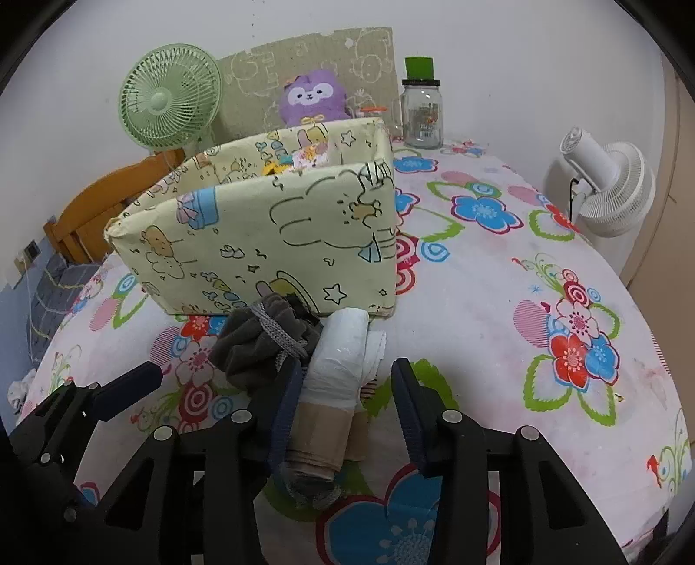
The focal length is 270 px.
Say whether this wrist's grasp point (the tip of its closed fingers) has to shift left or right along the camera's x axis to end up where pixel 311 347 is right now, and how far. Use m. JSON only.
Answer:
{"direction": "left", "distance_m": 0.019}

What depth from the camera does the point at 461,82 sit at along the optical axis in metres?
0.418

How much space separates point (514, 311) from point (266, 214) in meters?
0.162

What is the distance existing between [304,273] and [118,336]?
21.2 cm

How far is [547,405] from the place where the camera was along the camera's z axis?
0.351 feet

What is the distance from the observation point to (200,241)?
0.419ft

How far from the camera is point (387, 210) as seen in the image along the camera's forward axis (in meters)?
0.113

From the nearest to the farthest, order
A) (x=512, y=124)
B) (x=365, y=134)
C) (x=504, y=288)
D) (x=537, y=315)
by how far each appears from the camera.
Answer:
1. (x=537, y=315)
2. (x=504, y=288)
3. (x=365, y=134)
4. (x=512, y=124)

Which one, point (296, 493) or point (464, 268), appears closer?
point (296, 493)

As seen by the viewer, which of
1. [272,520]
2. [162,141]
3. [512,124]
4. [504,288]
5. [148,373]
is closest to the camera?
[272,520]

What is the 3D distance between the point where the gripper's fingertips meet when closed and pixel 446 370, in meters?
0.055

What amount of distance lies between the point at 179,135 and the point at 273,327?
0.458 metres

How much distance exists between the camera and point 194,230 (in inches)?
4.80

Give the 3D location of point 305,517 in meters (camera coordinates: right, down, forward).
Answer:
(-0.018, 0.101, 0.091)

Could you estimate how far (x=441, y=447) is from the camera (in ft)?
0.220

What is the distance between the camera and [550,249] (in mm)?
194

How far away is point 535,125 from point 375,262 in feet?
2.353

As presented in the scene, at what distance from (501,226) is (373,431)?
0.729ft

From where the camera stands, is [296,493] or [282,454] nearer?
[282,454]

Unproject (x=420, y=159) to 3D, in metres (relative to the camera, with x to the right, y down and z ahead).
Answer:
(0.123, -0.225, 0.382)

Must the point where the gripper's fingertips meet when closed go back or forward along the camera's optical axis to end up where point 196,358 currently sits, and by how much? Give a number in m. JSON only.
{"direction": "forward", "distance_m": 0.034}

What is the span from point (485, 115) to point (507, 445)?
0.693 meters

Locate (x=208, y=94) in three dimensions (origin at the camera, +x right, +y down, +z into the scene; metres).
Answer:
(-0.231, -0.342, 0.308)

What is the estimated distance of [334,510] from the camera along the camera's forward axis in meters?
0.093

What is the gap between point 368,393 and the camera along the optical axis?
0.440 feet

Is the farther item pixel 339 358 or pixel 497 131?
pixel 497 131

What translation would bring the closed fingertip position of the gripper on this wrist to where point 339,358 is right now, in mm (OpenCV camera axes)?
(-4, -6, 2)
